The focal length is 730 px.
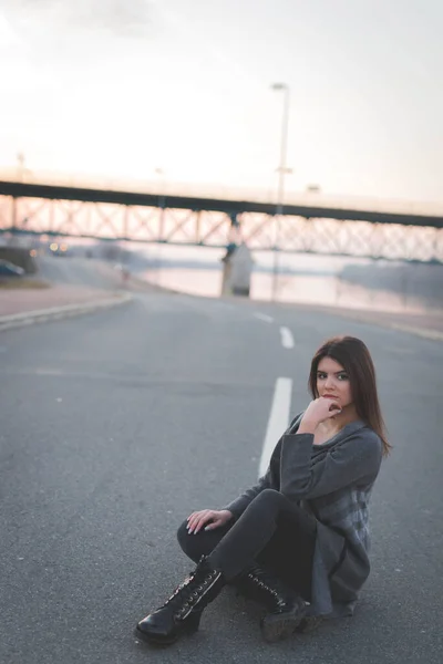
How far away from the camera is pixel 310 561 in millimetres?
3176

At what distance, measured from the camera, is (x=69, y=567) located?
11.9ft

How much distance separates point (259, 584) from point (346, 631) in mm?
423

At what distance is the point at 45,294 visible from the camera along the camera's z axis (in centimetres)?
2956

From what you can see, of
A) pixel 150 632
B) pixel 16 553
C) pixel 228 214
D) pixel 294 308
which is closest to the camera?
pixel 150 632

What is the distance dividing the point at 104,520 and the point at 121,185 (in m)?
57.8

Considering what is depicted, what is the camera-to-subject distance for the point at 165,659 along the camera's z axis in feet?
9.24

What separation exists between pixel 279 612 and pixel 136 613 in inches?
24.5

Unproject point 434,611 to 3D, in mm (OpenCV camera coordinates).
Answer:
(992, 1301, 3393)

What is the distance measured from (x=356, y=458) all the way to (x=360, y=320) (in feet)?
80.4

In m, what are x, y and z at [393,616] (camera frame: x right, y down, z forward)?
(0.79, 1.30, 3.33)

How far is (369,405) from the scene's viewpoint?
3244 millimetres

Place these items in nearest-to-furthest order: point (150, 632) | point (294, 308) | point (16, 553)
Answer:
1. point (150, 632)
2. point (16, 553)
3. point (294, 308)

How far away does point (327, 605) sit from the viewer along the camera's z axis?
3072mm

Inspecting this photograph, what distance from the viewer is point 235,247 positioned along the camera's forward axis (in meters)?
60.8

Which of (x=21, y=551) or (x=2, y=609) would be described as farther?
(x=21, y=551)

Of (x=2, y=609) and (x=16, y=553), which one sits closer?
(x=2, y=609)

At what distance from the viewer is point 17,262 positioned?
71.8 metres

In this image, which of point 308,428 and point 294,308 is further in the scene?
point 294,308

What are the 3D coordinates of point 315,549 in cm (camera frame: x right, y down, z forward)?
(40, 94, 315)

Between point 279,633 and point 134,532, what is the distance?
4.57 feet

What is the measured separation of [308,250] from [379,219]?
21.7 ft

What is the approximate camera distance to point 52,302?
23.9m
